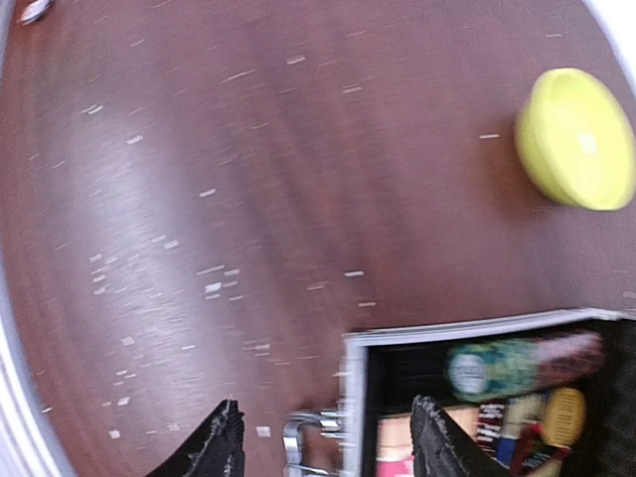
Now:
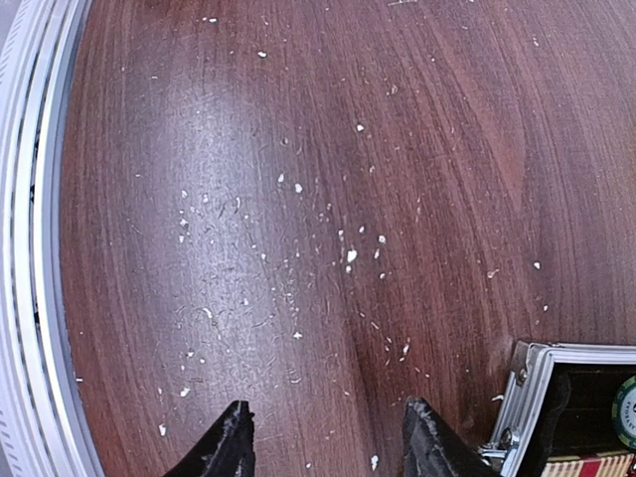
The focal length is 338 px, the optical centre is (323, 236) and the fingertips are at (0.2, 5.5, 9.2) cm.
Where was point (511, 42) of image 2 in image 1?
[330, 93]
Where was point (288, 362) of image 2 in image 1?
[189, 366]
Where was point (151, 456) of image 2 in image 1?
[113, 457]
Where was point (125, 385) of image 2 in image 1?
[82, 405]
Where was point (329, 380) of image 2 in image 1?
[217, 375]
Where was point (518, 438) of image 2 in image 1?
[353, 403]
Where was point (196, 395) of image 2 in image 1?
[133, 401]
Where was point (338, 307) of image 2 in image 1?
[213, 323]
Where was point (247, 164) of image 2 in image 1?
[136, 231]
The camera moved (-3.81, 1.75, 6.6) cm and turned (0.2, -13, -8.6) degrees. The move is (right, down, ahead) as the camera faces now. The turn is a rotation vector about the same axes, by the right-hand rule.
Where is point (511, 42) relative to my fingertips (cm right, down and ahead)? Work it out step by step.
Match in image 1: (330, 93)
Lens distortion: too large to triangulate
Depth ~ 15.2 cm
Right of the camera ~ 10.9 cm
Down from the camera ~ -11.2 cm
From the fingertips = (right, down, depth) - fingertips = (10.9, -11.2, 15.2) - (0.2, 5.5, 9.2) = (10.7, -16.7, 6.0) cm
If I closed now, would that point be between the fingertips? no
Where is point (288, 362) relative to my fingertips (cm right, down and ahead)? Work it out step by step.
Match in image 1: (189, 366)
Lens distortion: too large to triangulate
Depth ~ 15.0 cm
Right of the camera ~ -1.6 cm
Down from the camera ~ 5.9 cm
From the fingertips = (right, down, depth) - fingertips = (-1.6, 5.9, 15.0) - (0.2, 5.5, 9.2) = (-1.8, 0.4, 5.8) cm
If I closed now, would that point be between the fingertips? no
